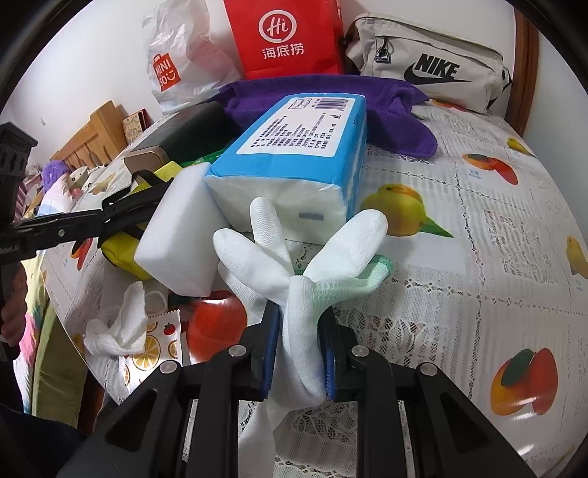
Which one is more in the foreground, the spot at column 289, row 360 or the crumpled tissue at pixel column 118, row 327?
the spot at column 289, row 360

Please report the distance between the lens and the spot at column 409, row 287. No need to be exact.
approx. 13 centimeters

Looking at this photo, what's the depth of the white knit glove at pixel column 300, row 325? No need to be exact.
approx. 9 centimeters

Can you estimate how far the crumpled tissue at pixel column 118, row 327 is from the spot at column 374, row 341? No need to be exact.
approx. 19 centimeters

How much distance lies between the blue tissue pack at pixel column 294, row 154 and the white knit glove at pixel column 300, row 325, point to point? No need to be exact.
approx. 9 centimeters

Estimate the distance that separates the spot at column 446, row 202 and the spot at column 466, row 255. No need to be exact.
approx. 6 centimeters

